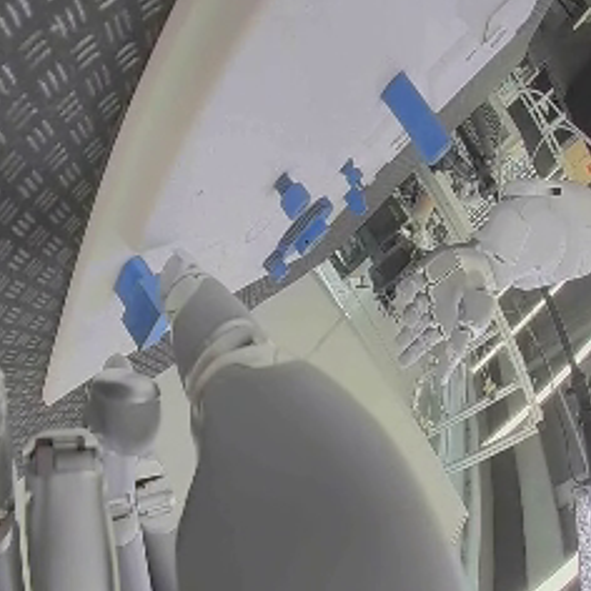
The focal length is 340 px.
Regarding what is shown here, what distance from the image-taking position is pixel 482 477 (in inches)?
119.98

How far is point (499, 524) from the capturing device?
8.140 feet

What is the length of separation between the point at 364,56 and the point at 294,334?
1400 millimetres

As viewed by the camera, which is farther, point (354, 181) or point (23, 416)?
point (354, 181)

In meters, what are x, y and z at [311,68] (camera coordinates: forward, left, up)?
(0.100, -0.007, 0.055)

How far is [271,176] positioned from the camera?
0.148 meters

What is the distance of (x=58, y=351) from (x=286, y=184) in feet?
0.391

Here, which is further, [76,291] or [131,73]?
[76,291]

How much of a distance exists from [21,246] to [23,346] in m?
0.050

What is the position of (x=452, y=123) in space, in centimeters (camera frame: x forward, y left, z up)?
(59.8, -29.1, 26.2)

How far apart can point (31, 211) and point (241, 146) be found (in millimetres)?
64

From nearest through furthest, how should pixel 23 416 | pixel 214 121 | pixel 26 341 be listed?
pixel 214 121
pixel 26 341
pixel 23 416

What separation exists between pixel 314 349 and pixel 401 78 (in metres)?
1.383

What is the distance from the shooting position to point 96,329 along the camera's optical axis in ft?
0.467

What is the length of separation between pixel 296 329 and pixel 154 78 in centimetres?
144.7

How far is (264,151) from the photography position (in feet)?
0.398

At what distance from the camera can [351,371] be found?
1.526 m

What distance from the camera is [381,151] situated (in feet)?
1.059

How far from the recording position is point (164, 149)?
0.082m

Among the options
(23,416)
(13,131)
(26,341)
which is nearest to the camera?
(13,131)

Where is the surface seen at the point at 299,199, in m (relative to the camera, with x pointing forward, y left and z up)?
(0.150, -0.002, 0.034)

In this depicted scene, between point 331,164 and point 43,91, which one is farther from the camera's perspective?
point 331,164

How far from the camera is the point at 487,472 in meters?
3.063
